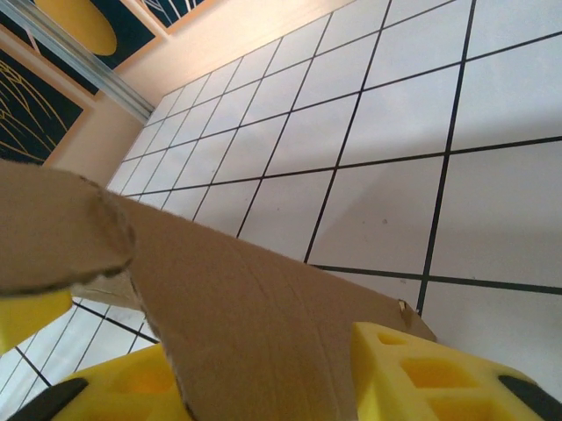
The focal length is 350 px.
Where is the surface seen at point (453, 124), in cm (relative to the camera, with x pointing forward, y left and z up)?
(26.9, -13.5, 7.0)

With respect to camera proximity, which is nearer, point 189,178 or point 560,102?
point 560,102

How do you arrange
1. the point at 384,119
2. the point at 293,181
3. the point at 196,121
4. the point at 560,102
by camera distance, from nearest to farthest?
the point at 560,102
the point at 384,119
the point at 293,181
the point at 196,121

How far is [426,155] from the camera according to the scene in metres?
0.27

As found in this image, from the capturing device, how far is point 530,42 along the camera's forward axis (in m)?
0.27

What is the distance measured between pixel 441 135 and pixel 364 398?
244mm

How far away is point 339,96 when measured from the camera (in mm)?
386

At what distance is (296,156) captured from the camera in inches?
14.80

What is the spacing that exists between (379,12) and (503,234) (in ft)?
1.12

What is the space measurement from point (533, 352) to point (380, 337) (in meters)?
0.14

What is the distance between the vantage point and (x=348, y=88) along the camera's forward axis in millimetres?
383

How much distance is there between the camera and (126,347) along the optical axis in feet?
1.26

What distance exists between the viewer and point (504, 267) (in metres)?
0.20

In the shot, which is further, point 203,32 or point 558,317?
point 203,32

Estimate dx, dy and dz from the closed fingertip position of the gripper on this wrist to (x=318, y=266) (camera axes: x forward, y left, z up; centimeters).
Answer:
(18.6, -2.8, -0.7)

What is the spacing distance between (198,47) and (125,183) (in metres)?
0.30

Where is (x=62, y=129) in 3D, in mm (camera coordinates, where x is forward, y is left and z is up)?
(777, 493, 192)

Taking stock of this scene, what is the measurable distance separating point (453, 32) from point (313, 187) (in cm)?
19.7

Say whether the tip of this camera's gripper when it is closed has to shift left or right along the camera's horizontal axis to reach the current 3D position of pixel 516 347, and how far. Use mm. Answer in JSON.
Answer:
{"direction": "right", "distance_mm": 117}

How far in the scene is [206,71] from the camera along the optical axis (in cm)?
71.7

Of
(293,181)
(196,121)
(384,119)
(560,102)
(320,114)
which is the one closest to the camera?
(560,102)

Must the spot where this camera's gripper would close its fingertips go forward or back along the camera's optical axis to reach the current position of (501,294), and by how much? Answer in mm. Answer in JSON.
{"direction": "forward", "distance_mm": 97}

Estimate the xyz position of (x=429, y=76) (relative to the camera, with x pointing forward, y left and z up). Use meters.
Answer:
(0.313, -0.136, 0.125)

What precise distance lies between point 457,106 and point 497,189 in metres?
0.09

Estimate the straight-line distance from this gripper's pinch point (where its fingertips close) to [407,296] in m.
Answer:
0.15

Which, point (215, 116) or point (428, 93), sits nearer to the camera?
point (428, 93)

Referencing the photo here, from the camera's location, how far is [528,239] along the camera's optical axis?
0.642 feet
